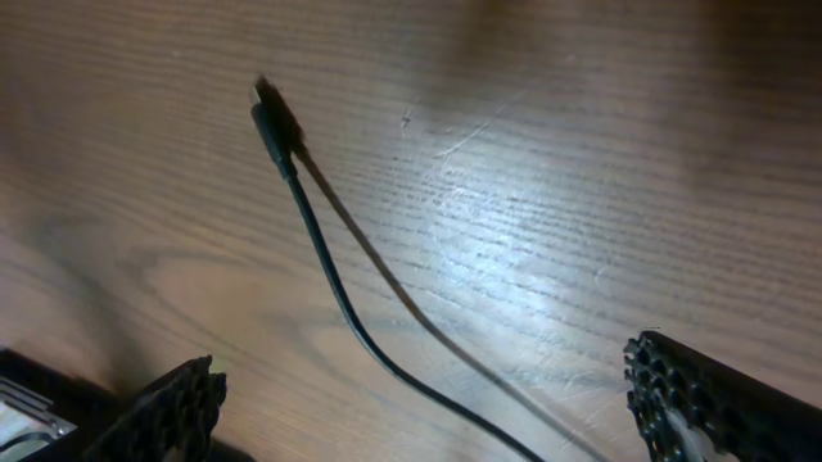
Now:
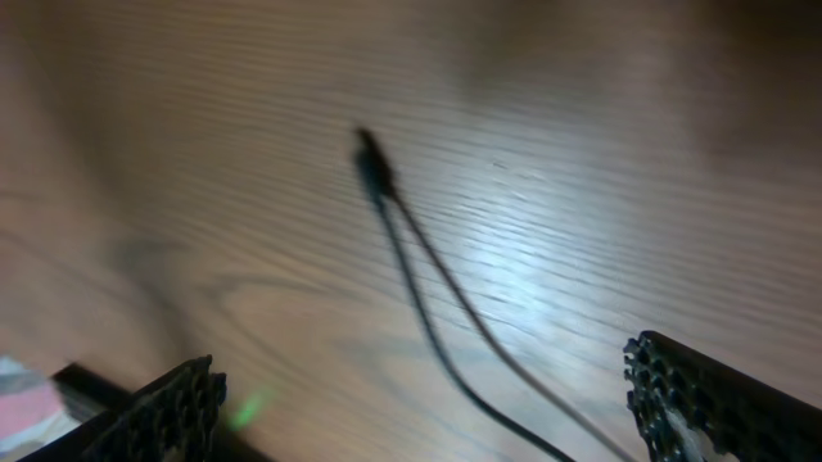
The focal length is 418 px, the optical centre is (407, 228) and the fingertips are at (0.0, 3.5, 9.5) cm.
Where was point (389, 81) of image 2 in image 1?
[285, 27]
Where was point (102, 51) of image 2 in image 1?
out of view
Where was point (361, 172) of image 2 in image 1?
[262, 129]
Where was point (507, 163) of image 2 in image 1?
[417, 118]
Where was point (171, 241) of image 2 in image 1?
[84, 215]
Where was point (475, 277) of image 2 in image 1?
[394, 243]
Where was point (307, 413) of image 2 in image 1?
[243, 390]
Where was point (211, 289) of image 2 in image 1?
[132, 264]
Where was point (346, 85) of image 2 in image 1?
[241, 32]
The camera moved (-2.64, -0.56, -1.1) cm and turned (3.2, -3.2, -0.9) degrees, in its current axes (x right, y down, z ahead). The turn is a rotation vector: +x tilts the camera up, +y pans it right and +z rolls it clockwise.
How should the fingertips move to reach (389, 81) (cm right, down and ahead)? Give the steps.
Match in image 1: (285, 27)
Lens distortion: small
Corrected for the turn = (285, 27) rotated by (-3.2, 3.2, 0.9) degrees = (315, 56)
Parallax in x = 315 − 389 = -74 px
Pixels from centre = 315 − 407 = -92 px
Depth = (focal length × move right − pixels from centre × move ahead) / parallax = (418 × (-2.64) − (-92) × (-1.1)) / (-74) = (-1103.52 − 101.2) / (-74) = -1204.72 / (-74) = 16.3 cm
Right of the camera = (x − centre x) × depth / focal length = (389 − 407) × 16.3 / 418 = -0.7 cm
Down from the camera = (y − centre y) × depth / focal length = (81 − 228) × 16.3 / 418 = -5.7 cm
From the fingertips = (right, down, depth) − fingertips = (-0.7, -5.7, 16.3) − (0.0, 3.5, 9.5) = (-0.7, -9.2, 6.8) cm
Between the fingers? no
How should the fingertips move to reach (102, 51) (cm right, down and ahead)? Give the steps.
Match in image 1: out of view, so can't triangulate
Estimated depth ≈ 22.4 cm
Right of the camera ≈ -16.6 cm
Down from the camera ≈ -9.6 cm
From the fingertips = (right, down, depth) − fingertips = (-16.6, -9.6, 22.4) − (0.0, 3.5, 9.5) = (-16.6, -13.1, 12.9) cm
Between the fingers? no
